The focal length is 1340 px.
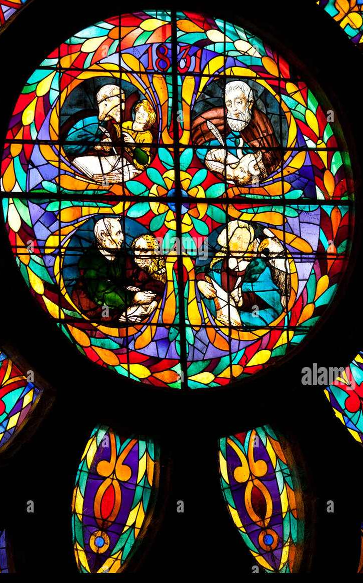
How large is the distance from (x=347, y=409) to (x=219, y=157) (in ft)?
7.30

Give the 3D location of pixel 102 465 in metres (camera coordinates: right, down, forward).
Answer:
(-0.59, 1.30, 10.02)

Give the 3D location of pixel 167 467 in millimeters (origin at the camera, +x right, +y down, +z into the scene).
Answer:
(-103, 1314, 10006)

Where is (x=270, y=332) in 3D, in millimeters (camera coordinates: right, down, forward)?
(693, 318, 10389)

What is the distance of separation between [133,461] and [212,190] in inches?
87.0

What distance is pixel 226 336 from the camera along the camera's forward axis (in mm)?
10327

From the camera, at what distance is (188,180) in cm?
1055

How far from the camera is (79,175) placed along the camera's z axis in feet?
34.2

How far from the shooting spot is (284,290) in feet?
34.3

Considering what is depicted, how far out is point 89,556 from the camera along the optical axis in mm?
9821

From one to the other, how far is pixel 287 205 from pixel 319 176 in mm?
401

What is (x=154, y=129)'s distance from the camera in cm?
1063

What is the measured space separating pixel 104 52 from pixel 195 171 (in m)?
1.20

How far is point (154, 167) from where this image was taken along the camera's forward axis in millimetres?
10540

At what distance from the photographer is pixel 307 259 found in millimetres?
10552

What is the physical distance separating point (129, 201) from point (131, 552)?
2.68 m

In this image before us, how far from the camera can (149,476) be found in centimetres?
1006

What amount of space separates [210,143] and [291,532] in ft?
10.2
